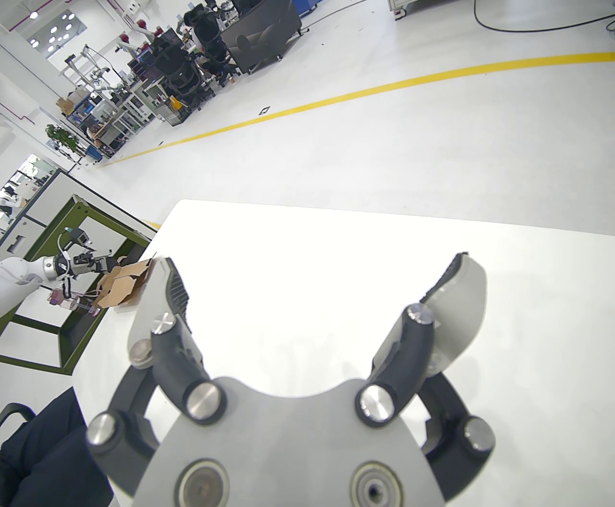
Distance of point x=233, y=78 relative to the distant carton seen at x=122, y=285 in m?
4.30
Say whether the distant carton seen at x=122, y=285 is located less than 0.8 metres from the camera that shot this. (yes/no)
Yes.
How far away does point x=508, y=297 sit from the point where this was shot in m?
0.22
